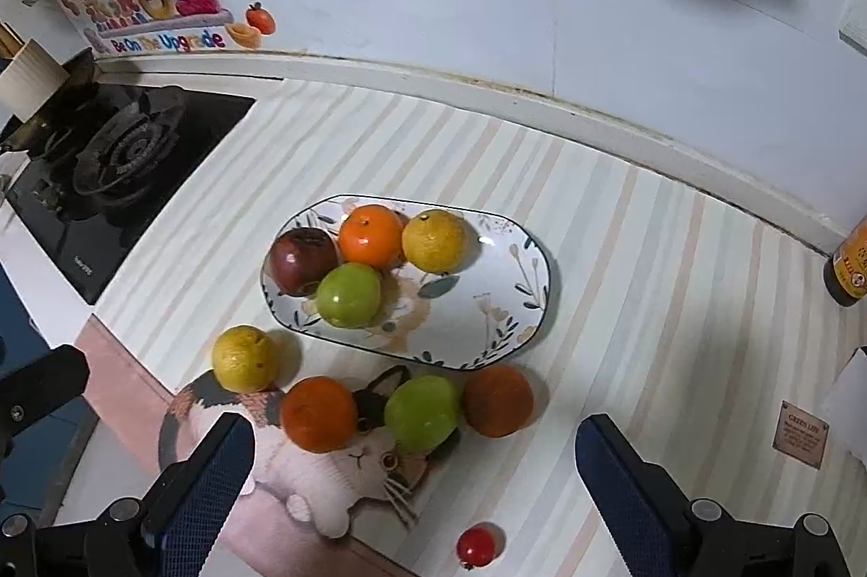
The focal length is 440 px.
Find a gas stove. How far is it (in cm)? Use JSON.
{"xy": [91, 189], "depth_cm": 55.1}
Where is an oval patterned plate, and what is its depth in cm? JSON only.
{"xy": [465, 320], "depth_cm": 38.7}
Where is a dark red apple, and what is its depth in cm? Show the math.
Position in the image: (303, 253)
Edges: (276, 283), (326, 233)
Size in pixels = √((326 − 276)² + (283 − 233)²) = 71 px
Actual size ≈ 6.4 cm
Depth = focal length × actual size / size in pixels = 440 × 6.4 / 71 = 39.7 cm
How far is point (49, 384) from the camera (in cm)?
10.6
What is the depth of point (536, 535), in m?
0.303
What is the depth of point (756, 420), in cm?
30.1
